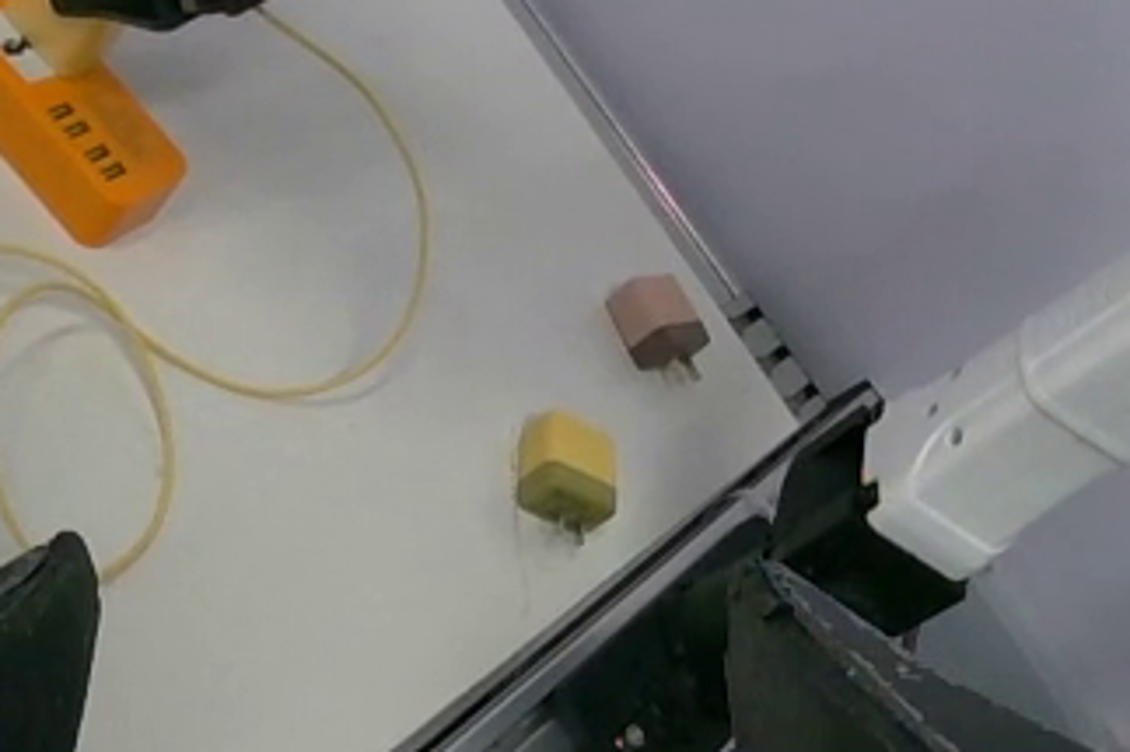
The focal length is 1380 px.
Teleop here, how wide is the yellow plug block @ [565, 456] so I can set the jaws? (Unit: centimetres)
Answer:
Around 4.6 cm, I'd say.
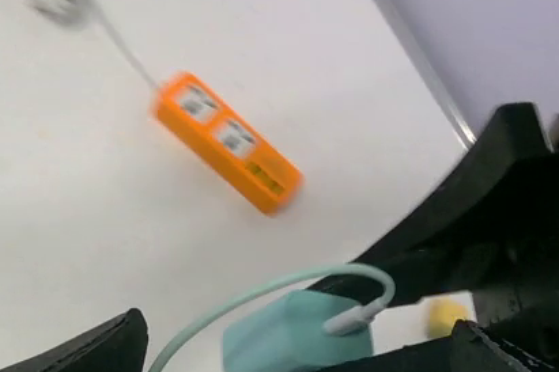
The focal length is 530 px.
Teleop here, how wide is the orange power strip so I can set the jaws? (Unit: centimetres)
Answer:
Around 5.5 cm, I'd say.
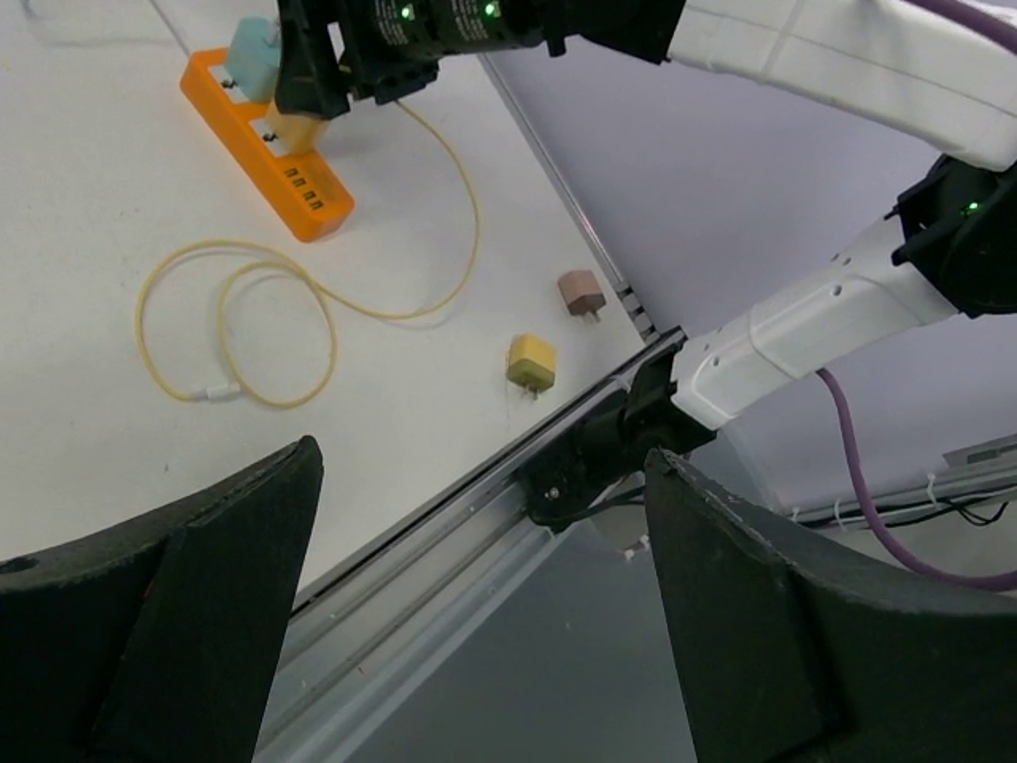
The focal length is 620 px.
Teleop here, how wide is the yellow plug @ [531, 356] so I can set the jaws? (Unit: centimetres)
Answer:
Around 4.6 cm, I'd say.
